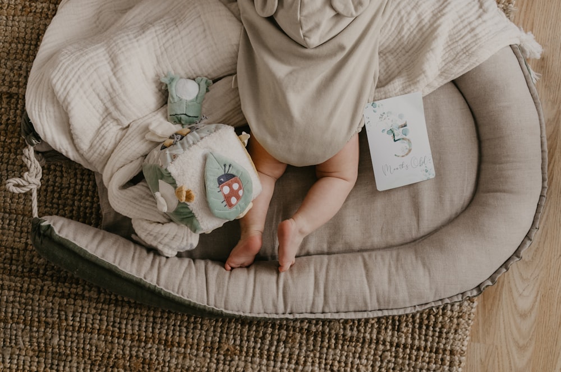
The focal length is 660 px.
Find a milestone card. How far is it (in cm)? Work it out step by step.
Position in the image: (399, 141)
Opposite edges: (393, 97), (403, 185)
Apparent size = sqrt((403 - 393)^2 + (185 - 97)^2) = 89 px
Physical size: about 14.3 cm
Distance = focal length * physical size / apparent size = 660 * 14.3 / 89 = 106.0 cm
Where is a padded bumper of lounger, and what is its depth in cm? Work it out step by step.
Position in the image: (369, 224)
Opposite edges: (79, 275), (546, 165)
Apparent size = sqrt((546 - 79)^2 + (275 - 165)^2) = 480 px
Physical size: about 76.8 cm
Distance = focal length * physical size / apparent size = 660 * 76.8 / 480 = 105.6 cm
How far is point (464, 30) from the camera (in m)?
1.06
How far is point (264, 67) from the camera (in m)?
1.00
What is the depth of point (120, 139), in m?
1.04
